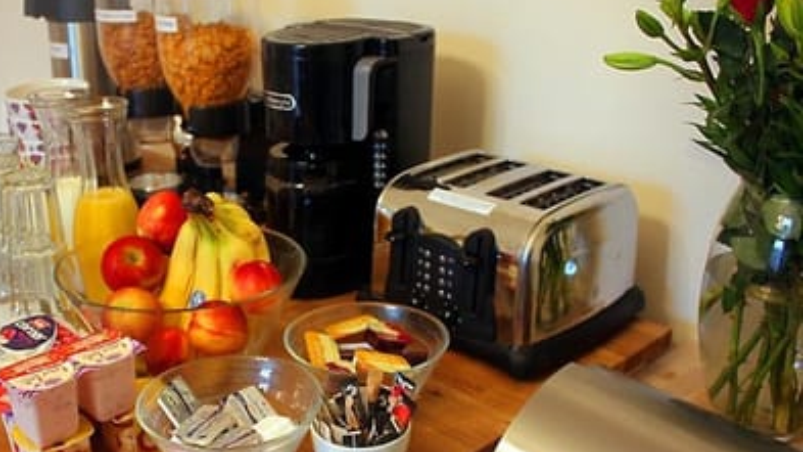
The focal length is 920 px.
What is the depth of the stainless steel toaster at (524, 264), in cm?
105.4
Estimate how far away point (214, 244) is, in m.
1.075
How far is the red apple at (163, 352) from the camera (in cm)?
101.3
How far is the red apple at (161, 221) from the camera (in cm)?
113.3
